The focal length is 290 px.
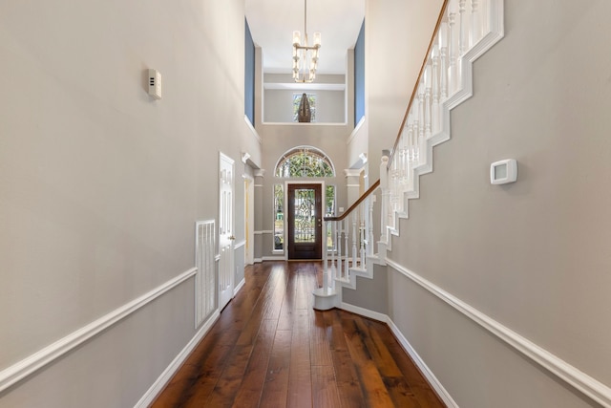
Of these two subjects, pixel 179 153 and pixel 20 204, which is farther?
pixel 179 153

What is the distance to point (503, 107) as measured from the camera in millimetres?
1314

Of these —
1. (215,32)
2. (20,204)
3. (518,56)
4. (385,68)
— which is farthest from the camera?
(385,68)

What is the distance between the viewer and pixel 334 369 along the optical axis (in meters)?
2.29

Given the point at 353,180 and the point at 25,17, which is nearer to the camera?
the point at 25,17

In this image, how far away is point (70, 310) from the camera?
1241 mm

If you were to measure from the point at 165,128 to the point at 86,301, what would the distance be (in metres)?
1.27

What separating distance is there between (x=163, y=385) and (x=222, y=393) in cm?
44

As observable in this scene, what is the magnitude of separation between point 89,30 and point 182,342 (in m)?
2.24

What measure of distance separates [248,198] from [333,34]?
4.11 m

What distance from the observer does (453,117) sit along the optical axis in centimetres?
177

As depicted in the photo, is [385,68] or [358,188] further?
[358,188]

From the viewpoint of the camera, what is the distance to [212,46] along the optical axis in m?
3.14

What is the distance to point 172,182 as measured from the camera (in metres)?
2.25

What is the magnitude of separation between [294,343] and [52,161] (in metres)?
2.34

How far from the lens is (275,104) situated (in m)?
8.29

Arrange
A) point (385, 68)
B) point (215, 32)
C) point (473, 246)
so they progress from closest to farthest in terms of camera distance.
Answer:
point (473, 246), point (215, 32), point (385, 68)

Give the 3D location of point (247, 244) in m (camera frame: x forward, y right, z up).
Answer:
(6.89, -1.36, -0.94)

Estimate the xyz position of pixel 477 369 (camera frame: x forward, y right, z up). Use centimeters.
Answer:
(151, 89, -85)

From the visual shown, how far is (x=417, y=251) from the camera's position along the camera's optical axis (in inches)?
92.6

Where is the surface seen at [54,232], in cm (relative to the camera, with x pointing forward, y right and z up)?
(116, -100, -11)

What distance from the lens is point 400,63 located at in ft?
12.9

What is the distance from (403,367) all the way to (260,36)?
6.83 metres
